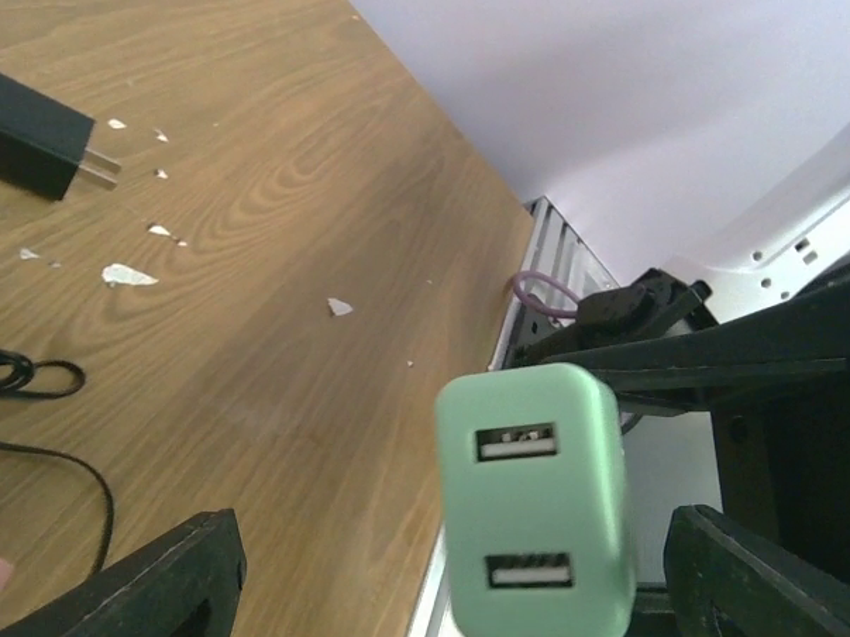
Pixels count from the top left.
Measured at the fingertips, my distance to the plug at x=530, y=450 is 0.026m.
